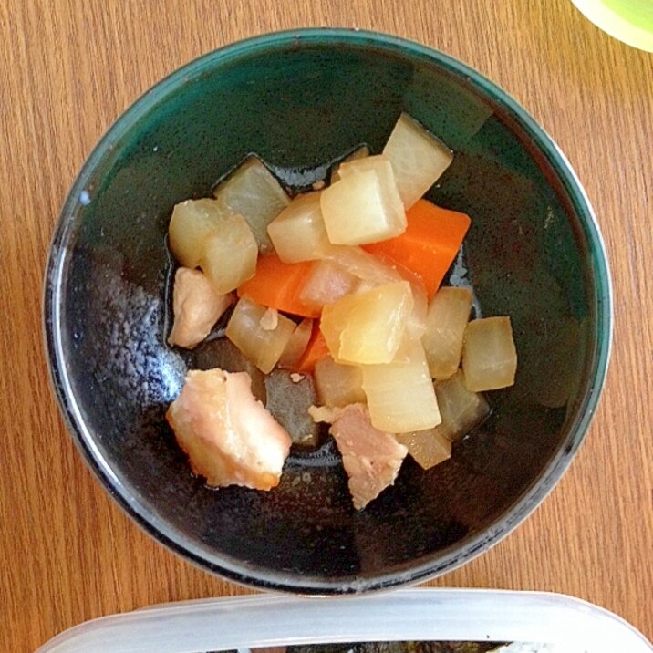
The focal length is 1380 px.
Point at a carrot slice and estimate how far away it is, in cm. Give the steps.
Pixel: (426, 243)
Endpoints: (399, 263), (464, 213)
Size in pixels = √((464 - 399)² + (263 - 213)²) = 82 px
Physical size ≈ 2.1 cm
Distance from the camera = focal length × physical size / size in pixels = 1380 × 2.1 / 82 = 35.3 cm
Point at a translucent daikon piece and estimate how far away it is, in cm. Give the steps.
Pixel: (415, 159)
Endpoints: (407, 114), (419, 197)
Size in pixels = √((419 - 407)² + (197 - 114)²) = 84 px
Physical size ≈ 2.1 cm
Distance from the camera = focal length × physical size / size in pixels = 1380 × 2.1 / 84 = 34.5 cm
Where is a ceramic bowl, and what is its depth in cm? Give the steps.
Pixel: (300, 139)
Endpoints: (86, 167), (574, 450)
Size in pixels = √((574 - 86)² + (450 - 167)²) = 564 px
Physical size ≈ 13.5 cm
Distance from the camera = focal length × physical size / size in pixels = 1380 × 13.5 / 564 = 33.0 cm
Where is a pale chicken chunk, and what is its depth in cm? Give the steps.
Pixel: (228, 430)
Endpoints: (186, 377), (274, 486)
Size in pixels = √((274 - 186)² + (486 - 377)²) = 140 px
Physical size ≈ 3.4 cm
Distance from the camera = focal length × physical size / size in pixels = 1380 × 3.4 / 140 = 33.5 cm
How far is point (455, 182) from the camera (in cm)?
34.6
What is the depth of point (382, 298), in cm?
33.2
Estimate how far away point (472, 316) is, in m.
0.356
